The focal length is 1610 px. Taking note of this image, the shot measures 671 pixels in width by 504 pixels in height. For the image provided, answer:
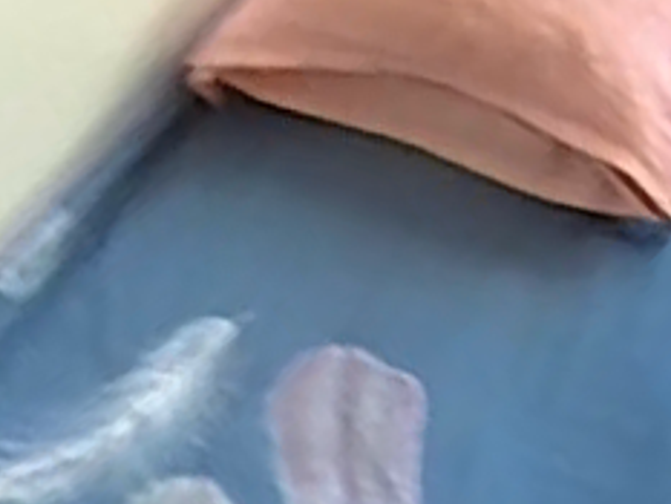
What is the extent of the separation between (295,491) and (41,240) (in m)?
0.262

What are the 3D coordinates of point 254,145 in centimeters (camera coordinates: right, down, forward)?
(-6.0, -7.9, 120.4)

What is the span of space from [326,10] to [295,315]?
0.220 metres

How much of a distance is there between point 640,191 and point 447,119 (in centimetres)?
14.8

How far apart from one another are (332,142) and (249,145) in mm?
62

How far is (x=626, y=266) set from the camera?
1153 millimetres

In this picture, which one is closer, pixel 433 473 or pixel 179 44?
pixel 433 473

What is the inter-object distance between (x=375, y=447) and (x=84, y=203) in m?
0.281

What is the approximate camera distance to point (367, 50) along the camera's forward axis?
114.8 cm

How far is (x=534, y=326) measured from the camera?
1115mm

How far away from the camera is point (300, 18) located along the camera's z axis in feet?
3.800

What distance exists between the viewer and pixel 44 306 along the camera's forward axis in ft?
3.659

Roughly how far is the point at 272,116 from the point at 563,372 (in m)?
0.297

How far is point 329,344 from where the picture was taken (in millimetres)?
1099

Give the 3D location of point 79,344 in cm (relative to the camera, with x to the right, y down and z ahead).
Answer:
(-16.9, 6.0, 108.5)

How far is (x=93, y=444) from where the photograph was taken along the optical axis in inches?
40.26

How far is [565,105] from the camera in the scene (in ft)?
3.638

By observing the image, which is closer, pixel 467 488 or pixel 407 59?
pixel 467 488

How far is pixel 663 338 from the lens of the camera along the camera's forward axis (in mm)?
1107

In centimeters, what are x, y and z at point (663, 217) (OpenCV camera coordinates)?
(22.9, -2.4, 111.2)

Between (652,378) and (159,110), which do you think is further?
(159,110)
